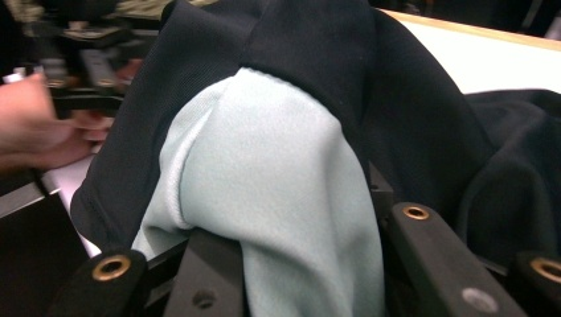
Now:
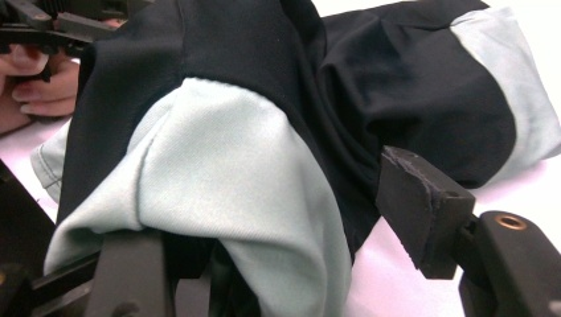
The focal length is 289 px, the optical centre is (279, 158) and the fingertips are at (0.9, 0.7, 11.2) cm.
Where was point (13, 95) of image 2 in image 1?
[84, 137]
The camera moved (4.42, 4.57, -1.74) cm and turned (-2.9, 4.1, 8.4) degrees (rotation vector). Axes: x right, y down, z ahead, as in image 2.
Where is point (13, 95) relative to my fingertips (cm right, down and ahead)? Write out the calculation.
Match in image 1: (84, 137)
Lens distortion: small
Corrected for the turn = (84, 137) rotated by (2.9, -4.1, -8.4) degrees = (50, 153)
Disparity in y = 153 − 95 = 58 px
Pixels from centre = 153 − 158 = -5 px
Depth = (focal length × move down − pixels from centre × move ahead) ÷ disparity = (289 × 4.57 − (-5) × (-1.74)) ÷ 58 = (1320.73 − 8.7) ÷ 58 = 1312.03 ÷ 58 = 22.6 cm
Right of the camera ≈ -21.0 cm
Down from the camera ≈ -5.0 cm
Offset = (right, down, depth) − fingertips = (-21.0, -5.0, 22.6) − (0.9, 0.7, 11.2) = (-21.9, -5.7, 11.4) cm
Between the fingers? no
